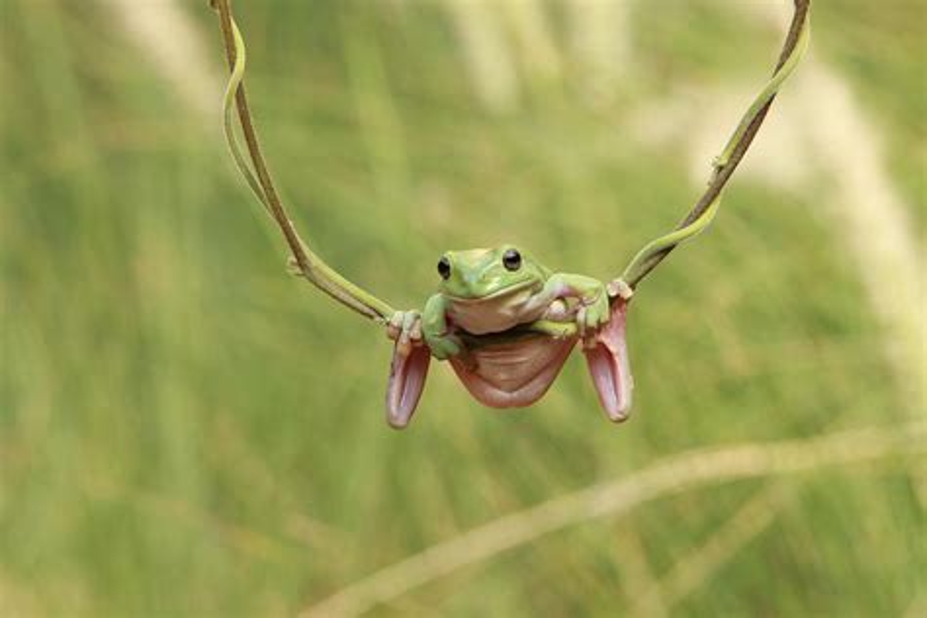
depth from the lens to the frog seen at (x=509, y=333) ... 68 cm.
